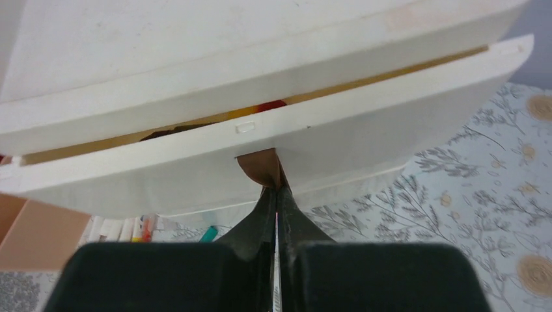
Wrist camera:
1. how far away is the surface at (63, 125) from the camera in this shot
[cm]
11.8 cm
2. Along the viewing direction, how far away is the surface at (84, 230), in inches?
14.5 in
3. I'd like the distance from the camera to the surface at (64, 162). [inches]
4.9 in
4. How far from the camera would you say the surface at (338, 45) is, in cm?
11.0 cm
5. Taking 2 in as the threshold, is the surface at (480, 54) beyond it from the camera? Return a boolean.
True
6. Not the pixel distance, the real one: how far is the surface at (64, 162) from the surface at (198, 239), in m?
0.238 m
